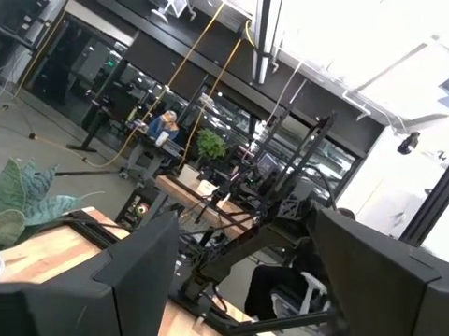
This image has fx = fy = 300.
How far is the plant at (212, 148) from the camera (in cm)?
235.7
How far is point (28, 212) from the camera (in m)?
0.401
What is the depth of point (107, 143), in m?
4.620
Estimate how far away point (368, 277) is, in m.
0.075
